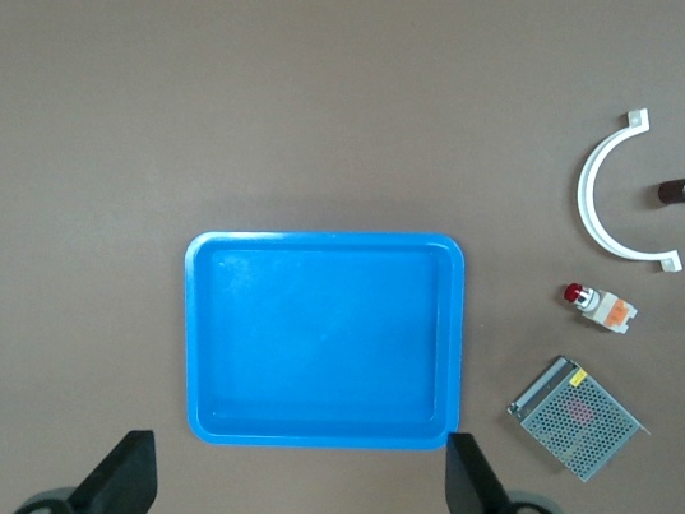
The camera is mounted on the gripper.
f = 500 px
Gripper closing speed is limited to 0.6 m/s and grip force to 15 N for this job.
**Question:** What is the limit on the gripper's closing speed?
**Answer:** The gripper's closing speed is limited to 0.6 m/s.

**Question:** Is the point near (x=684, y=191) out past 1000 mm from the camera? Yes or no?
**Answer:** No

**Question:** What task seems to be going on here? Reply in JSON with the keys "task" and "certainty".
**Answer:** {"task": "possibly picking up loose parts and placing them in the tray", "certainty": "low"}

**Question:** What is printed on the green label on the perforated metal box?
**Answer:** The label on the perforated metal box is yellow, not green, and no print on it can be read.

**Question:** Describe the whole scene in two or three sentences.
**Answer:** A blue rectangular tray with nothing in it lies on a plain grey-brown surface, with two dark gripper fingers at the bottom edge of the view. To the right are a curved white piece, a dark cylindrical item cut off by the edge, a small white and orange part with a red cap, and a perforated metal box with a yellow label.

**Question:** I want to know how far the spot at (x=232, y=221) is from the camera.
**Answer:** Around 617 mm

